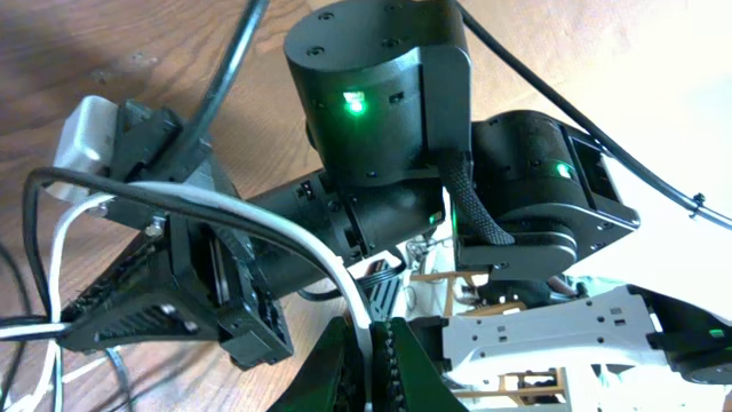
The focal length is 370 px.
Is the point at (629, 319) nearer the camera than the point at (643, 111), or is it the reverse? the point at (629, 319)
Can you measure the point at (530, 358) to the point at (84, 57)? Round it. 0.53 meters
the camera and the point at (488, 53) less than 0.5 meters apart? True or false? false
